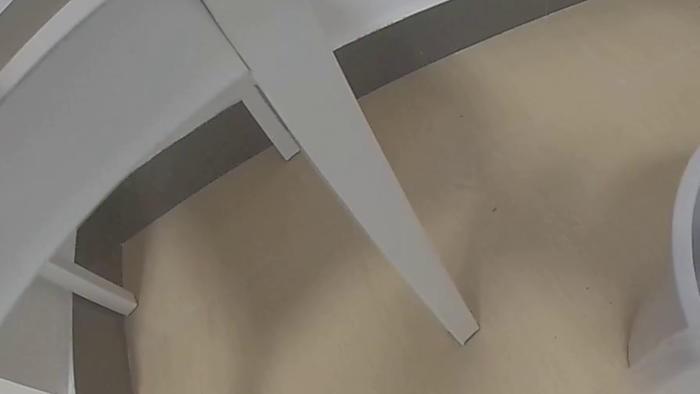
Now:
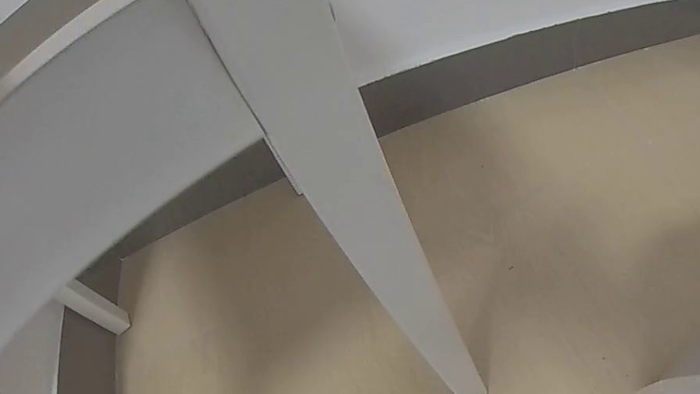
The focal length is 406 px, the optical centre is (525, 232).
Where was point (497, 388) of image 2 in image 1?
[488, 322]
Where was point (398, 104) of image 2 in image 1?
[374, 64]
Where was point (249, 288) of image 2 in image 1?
[247, 253]
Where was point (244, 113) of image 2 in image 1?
[236, 49]
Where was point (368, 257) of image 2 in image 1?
[347, 177]
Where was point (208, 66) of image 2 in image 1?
[206, 13]
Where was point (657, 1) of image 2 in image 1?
out of view
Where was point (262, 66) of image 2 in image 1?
[248, 10]
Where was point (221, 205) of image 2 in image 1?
[212, 179]
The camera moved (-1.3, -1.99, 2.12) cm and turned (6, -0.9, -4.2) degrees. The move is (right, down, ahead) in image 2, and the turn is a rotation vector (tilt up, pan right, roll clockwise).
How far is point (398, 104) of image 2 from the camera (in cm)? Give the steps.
Same point in image 1: (374, 64)
Lens distortion: too large to triangulate
Estimated depth ~ 55.3 cm
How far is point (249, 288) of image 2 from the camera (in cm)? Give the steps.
Same point in image 1: (247, 253)
Lens distortion: too large to triangulate
Estimated depth ~ 44.3 cm
